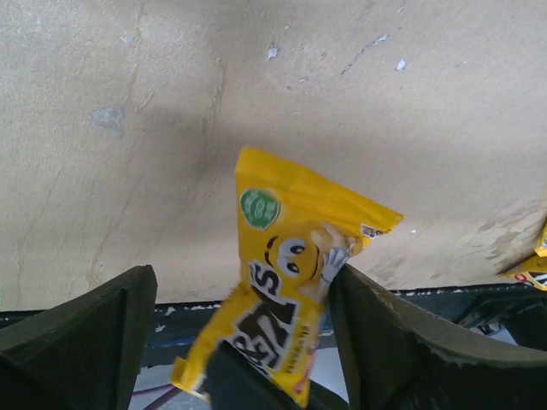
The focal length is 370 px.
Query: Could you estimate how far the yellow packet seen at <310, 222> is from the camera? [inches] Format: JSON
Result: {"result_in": 5.1}
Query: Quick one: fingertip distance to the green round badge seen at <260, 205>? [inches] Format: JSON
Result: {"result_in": 1.2}
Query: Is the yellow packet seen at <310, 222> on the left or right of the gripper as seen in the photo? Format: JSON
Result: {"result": "right"}
